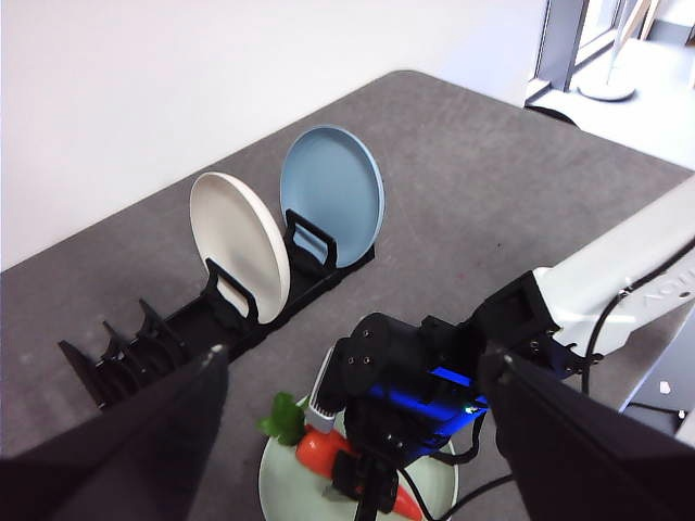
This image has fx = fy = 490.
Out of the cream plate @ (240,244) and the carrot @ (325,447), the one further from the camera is the cream plate.
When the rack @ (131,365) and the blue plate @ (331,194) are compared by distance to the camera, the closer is the rack.
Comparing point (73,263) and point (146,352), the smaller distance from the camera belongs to point (146,352).
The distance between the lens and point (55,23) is 67.0 cm.
